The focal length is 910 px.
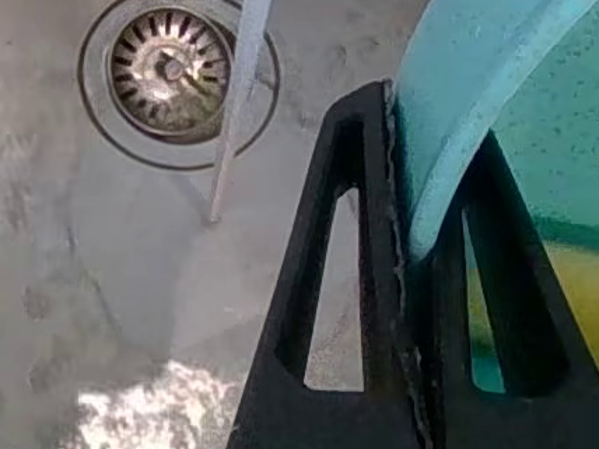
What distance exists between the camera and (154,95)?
1.700ft

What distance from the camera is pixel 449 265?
0.10 metres

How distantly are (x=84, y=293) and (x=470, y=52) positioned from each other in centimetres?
41.2

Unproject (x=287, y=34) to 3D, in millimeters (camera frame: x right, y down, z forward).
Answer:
(-7, -116, 550)

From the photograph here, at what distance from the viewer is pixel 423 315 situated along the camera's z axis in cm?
10.1

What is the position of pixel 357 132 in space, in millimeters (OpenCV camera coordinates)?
(8, -12, 122)

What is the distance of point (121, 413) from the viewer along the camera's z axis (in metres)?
0.48

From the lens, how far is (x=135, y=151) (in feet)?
1.67

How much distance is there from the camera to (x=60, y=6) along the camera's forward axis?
0.51m

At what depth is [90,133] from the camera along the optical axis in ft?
1.66

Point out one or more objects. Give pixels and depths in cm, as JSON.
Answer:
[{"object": "drain", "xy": [168, 70], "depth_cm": 52.2}]

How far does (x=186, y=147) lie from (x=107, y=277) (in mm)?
85

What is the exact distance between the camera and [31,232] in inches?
19.22

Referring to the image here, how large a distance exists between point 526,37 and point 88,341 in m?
0.42

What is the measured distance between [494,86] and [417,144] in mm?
15
